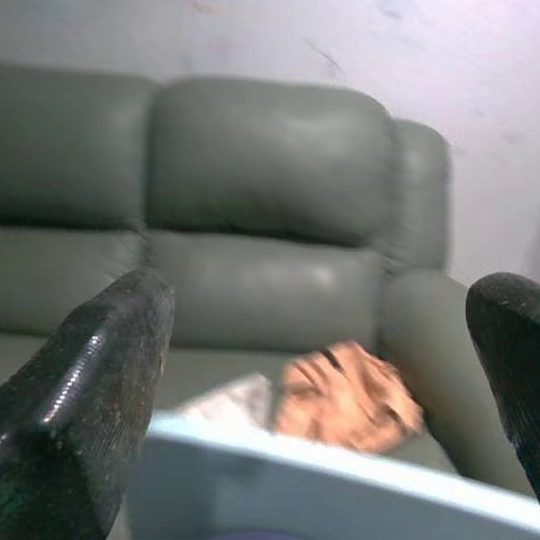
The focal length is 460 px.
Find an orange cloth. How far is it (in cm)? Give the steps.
Location: (345, 398)
Edge pixels: (283, 380), (421, 410)
Size in the image = √((421 - 283)² + (410 - 380)²) = 141 px
Physical size ≈ 23.2 cm
Depth = focal length · physical size / size in the image = 460 · 23.2 / 141 = 75.7 cm
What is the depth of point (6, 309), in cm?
88.2
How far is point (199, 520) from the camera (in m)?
0.390
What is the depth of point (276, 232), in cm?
94.5
